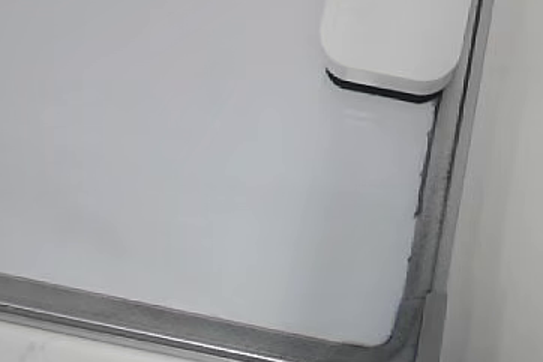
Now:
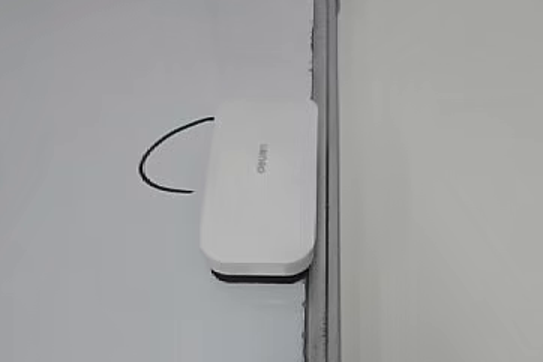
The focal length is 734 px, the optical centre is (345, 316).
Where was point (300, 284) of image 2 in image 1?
[429, 106]
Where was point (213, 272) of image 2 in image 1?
[328, 73]
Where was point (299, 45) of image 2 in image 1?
out of view
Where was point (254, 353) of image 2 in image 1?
[362, 185]
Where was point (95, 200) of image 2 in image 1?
out of view
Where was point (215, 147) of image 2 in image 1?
out of view
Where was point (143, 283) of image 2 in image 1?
[246, 70]
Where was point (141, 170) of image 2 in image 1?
out of view
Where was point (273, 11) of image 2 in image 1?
out of view
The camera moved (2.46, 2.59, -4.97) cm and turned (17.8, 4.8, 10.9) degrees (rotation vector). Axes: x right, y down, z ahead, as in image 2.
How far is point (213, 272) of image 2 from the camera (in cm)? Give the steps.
Match in image 1: (328, 73)
Lens distortion: small
Corrected for the turn = (328, 73) rotated by (-17.8, -4.8, -10.9) degrees = (246, 320)
Parallax in y = 320 - 272 = 48 px
Pixels from centre = 320 - 316 = 4 px
Depth = (focal length * move down - pixels from centre * move ahead) / parallax = (734 * 2.59 - 4 * (-4.97)) / 48 = (1901.06 - (-19.88)) / 48 = 1920.94 / 48 = 40.0 cm
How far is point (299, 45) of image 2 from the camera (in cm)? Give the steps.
Match in image 1: out of view, so can't triangulate
Depth: about 51.8 cm
